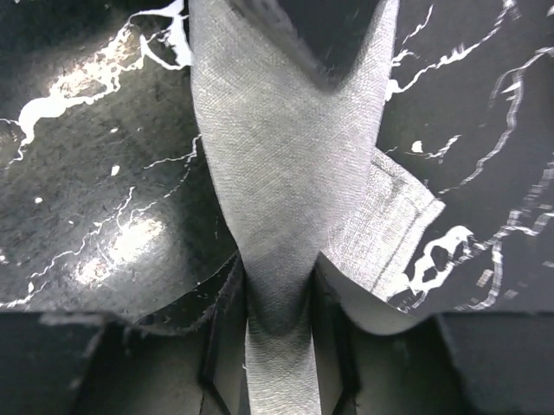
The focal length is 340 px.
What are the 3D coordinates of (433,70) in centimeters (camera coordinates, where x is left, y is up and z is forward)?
(-6.9, 6.4, 15.2)

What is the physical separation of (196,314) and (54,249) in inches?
3.56

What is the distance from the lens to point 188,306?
0.273 feet

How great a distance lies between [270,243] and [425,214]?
0.316 feet

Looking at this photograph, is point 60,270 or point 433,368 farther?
point 60,270

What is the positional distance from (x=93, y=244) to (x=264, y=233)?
0.075 meters

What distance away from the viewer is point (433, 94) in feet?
0.510

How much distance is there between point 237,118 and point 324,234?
48 mm

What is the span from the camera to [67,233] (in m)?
0.133

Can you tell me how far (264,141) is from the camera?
100 mm

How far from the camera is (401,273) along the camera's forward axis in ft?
0.575

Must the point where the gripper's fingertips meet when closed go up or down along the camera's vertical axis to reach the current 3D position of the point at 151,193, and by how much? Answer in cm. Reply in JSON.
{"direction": "up", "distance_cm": 2.7}

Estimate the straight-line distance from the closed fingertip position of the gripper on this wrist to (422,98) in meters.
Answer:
0.098

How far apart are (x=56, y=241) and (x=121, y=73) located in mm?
70

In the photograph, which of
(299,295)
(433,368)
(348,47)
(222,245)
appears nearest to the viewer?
(433,368)

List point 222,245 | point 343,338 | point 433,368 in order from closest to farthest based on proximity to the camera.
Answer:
point 433,368 < point 343,338 < point 222,245

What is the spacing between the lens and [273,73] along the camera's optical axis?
9.4 cm

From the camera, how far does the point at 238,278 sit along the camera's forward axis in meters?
0.108

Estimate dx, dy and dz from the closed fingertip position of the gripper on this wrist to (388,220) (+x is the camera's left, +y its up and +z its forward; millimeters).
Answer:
(-54, 15, 16)

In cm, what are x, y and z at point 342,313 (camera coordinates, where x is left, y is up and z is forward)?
(-1.4, -2.3, 7.7)

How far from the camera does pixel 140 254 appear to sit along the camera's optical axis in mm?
142

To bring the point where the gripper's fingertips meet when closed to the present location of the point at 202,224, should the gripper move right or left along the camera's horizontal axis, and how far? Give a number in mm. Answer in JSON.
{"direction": "left", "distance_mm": 32}

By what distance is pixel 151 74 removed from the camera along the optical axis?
0.126 meters

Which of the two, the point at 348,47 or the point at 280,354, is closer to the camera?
the point at 348,47

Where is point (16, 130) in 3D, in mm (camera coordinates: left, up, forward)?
(95, 29, 120)

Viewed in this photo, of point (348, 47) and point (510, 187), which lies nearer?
point (348, 47)

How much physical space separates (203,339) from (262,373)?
0.078 meters
